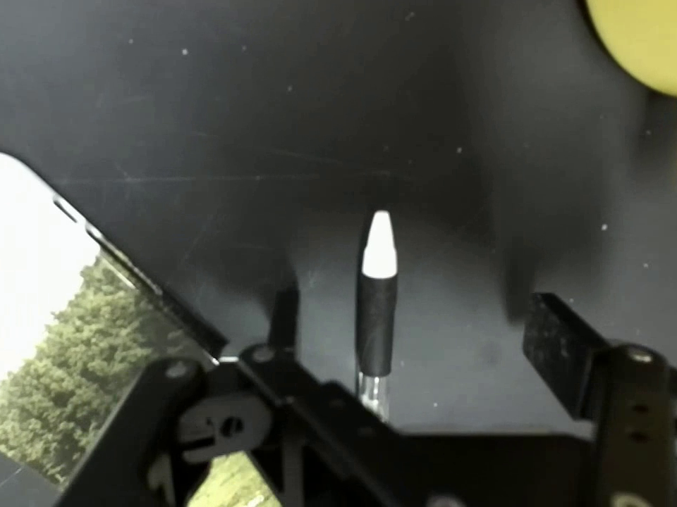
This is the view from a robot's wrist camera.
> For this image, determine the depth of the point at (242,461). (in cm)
17.4
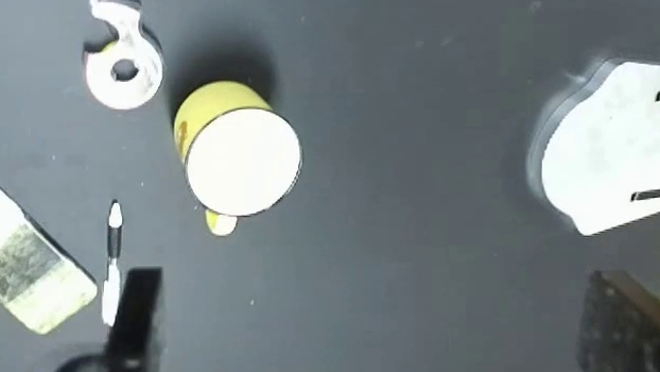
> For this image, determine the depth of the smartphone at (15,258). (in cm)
66.0
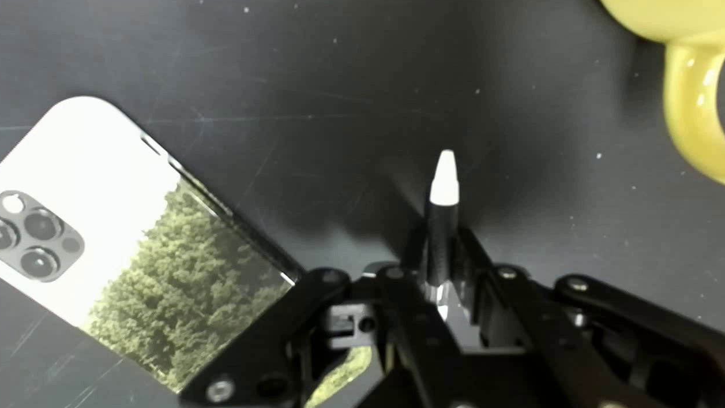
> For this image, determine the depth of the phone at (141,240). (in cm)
15.0
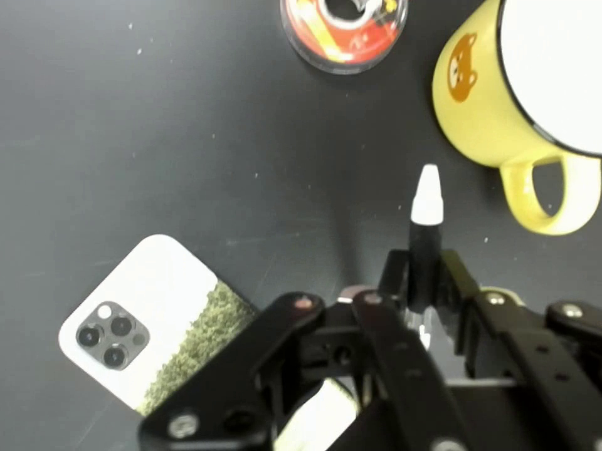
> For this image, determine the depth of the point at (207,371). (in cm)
9.9
